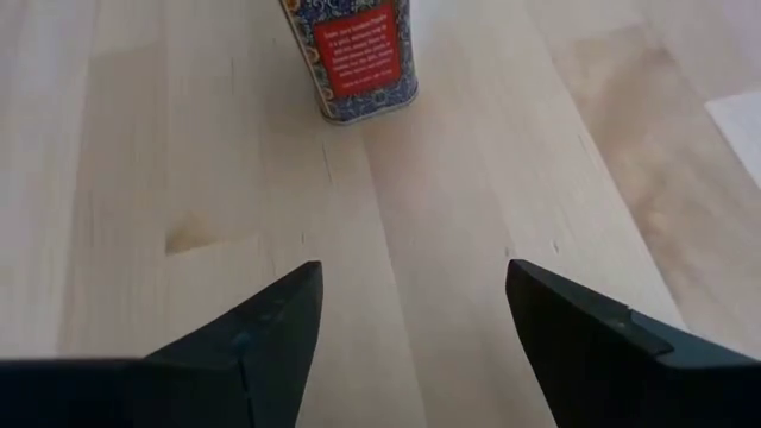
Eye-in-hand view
the packet at (351, 54) left/right from fingers = 2.2 cm to the left.
gripper-frame vertical shift to the packet at (351, 54) = 6.2 cm up.
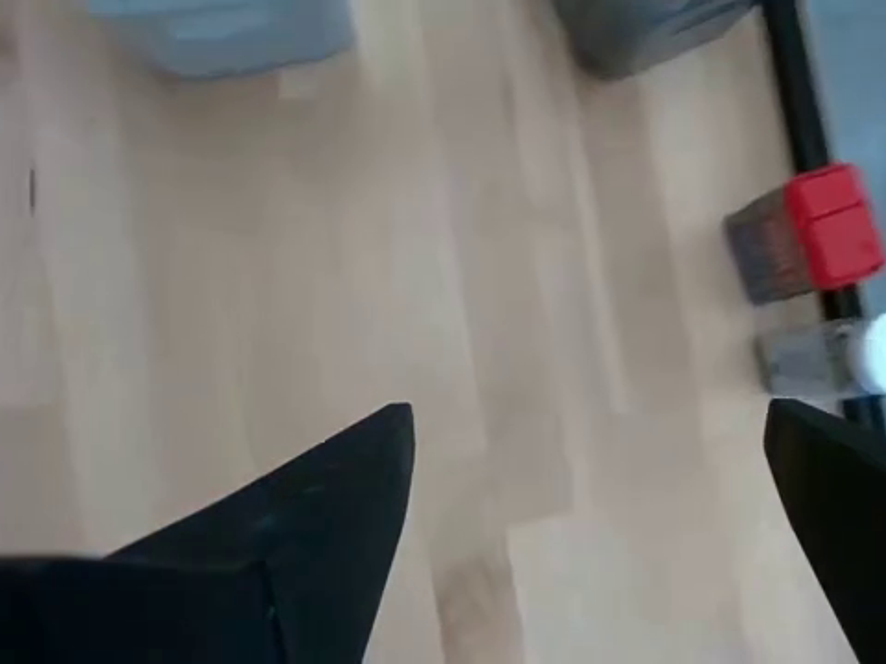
the white-capped jar at (866, 355) left/right from fingers = 15.9 cm to the right.
